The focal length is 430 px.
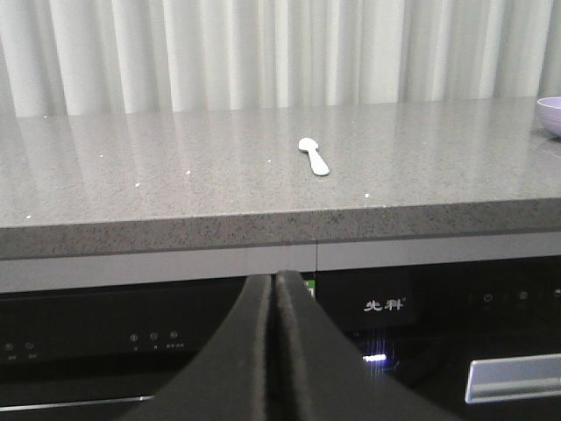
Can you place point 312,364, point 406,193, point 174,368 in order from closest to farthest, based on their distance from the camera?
point 312,364
point 406,193
point 174,368

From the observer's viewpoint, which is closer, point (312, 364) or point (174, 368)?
point (312, 364)

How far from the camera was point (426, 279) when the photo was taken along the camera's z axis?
0.539 metres

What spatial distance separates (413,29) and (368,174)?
0.641 metres

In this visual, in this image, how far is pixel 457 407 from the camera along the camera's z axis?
61.9cm

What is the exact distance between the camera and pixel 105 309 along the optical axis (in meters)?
0.516

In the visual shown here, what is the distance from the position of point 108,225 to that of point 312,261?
0.236 meters

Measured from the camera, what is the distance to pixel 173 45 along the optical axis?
1019mm

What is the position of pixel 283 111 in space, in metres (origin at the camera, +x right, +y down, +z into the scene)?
(0.029, -0.188, 1.021)

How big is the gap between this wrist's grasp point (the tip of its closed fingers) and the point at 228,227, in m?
0.369

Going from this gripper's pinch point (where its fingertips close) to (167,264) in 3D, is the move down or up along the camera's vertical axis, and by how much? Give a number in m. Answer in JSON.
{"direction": "down", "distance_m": 0.055}

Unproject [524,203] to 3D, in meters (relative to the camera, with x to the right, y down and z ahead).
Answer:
(0.287, 0.014, 0.495)

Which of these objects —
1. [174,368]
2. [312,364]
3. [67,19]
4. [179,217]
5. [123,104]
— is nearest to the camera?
[312,364]

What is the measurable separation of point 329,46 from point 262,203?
0.671 metres

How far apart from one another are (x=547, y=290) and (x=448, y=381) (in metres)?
0.178

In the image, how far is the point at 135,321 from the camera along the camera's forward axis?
52.6cm

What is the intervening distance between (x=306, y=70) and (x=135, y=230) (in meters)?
0.743

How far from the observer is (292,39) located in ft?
3.397

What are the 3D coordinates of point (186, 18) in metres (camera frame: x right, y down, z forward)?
(-0.199, -0.405, 1.021)

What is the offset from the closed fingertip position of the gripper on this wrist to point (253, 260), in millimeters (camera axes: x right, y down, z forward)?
(-21, 51, 389)

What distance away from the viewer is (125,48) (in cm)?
102.2

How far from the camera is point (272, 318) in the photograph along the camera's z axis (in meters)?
0.103

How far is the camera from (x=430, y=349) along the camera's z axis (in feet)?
1.896

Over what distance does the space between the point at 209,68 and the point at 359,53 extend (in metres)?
0.376

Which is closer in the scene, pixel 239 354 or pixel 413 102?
pixel 239 354

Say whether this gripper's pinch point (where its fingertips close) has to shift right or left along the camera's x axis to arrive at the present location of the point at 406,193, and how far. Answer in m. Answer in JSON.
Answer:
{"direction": "right", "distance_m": 0.161}
